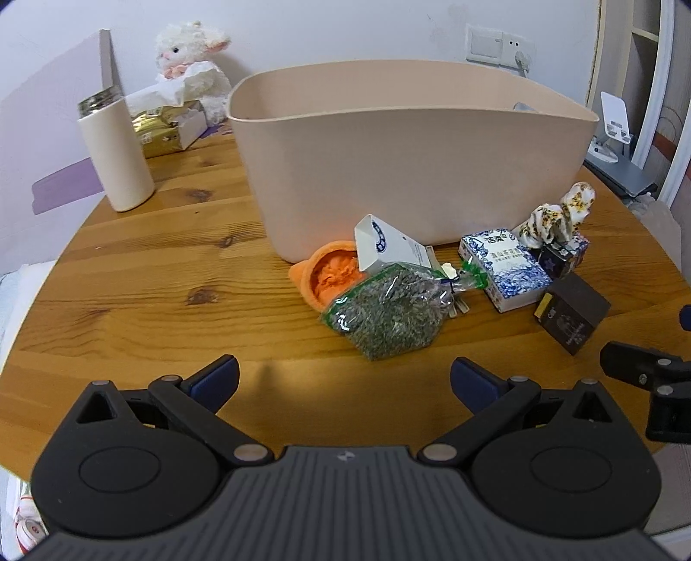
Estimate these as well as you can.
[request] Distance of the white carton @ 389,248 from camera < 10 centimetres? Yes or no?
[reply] no
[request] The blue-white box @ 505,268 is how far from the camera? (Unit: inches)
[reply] approx. 8.0 inches
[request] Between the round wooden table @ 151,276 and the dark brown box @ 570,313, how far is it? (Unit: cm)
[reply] approx. 32.1 centimetres
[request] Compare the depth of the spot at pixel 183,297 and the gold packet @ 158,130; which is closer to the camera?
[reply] the spot at pixel 183,297
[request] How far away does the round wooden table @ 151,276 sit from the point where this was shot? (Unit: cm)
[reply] approx. 24.4 centimetres
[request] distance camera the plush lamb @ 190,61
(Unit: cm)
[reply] approx. 43.4 centimetres
